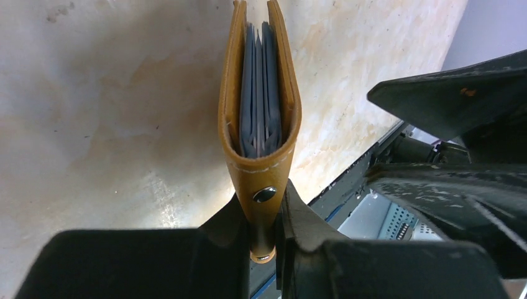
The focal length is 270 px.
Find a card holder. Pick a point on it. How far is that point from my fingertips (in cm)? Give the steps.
Where the fingertips would meet: at (267, 184), depth ~ 14.9 cm
Card holder: at (260, 107), depth ~ 8.0 cm
Forward = object depth - fingertip depth = 8.0 - 14.9 = -6.9 cm
Right of the fingertips ~ -0.2 cm
Down from the fingertips ~ -3.2 cm
Total distance = sqrt(forward**2 + right**2 + down**2) = sqrt((-6.9)**2 + (-0.2)**2 + (-3.2)**2) = 7.6 cm
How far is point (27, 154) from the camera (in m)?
0.086
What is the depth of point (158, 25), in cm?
10.1
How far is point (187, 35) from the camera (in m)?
0.112
